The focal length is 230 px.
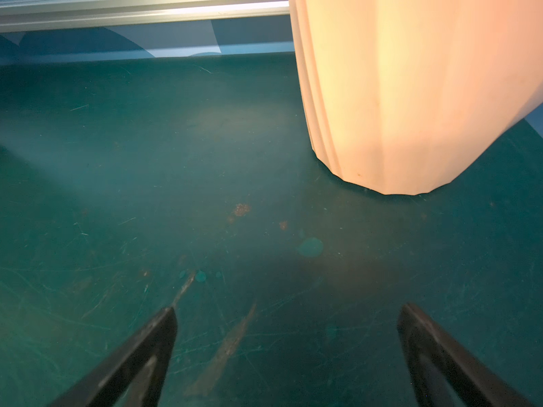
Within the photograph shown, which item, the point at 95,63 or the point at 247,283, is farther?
the point at 95,63

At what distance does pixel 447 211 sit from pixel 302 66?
0.532 feet

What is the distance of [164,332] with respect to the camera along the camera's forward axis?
94mm

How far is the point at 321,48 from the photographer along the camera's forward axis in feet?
0.418

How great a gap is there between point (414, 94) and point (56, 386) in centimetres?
25.8

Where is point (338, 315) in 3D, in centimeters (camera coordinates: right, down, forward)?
(4.5, 6.8, 15.4)

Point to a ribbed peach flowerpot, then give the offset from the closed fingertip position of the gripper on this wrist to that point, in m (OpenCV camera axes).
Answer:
[429,88], offset (0.076, -0.097, 0.010)

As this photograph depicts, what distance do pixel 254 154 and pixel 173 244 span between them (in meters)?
0.113

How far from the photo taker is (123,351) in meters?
0.073

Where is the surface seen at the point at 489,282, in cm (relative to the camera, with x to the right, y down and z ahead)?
(14.9, 5.0, 15.4)

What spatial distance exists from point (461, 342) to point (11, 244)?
349 mm

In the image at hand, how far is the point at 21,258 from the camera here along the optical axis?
200 mm

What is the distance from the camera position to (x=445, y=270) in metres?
0.162

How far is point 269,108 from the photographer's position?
285 mm

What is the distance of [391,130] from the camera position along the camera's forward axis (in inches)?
5.33

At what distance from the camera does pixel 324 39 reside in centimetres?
12.2

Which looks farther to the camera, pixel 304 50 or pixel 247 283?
pixel 247 283

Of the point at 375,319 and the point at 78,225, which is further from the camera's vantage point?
the point at 78,225
